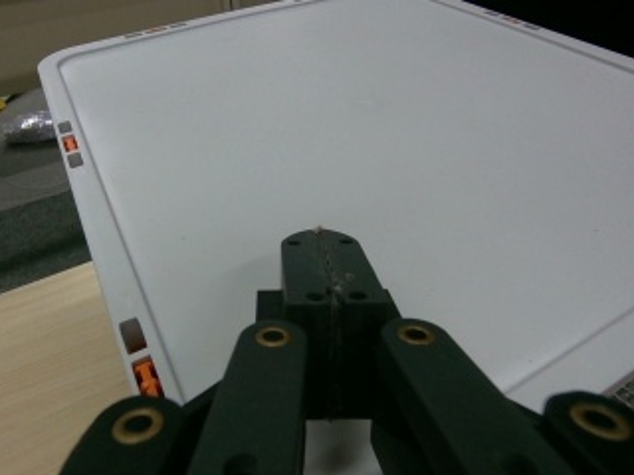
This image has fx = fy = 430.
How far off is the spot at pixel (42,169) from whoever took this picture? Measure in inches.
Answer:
59.2 inches
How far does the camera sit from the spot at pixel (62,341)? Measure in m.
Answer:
0.287 metres
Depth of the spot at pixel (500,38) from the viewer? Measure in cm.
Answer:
23.6 centimetres
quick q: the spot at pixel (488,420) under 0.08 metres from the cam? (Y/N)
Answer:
Y
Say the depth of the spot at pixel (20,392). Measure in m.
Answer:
0.260 metres
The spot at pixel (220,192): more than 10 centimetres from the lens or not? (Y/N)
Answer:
Y
